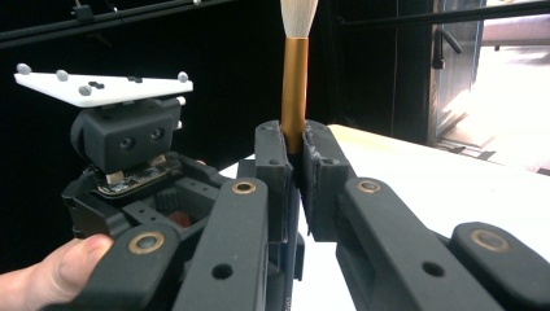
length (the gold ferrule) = 4 centimetres
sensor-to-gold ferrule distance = 10 centimetres
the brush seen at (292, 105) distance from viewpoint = 10 centimetres
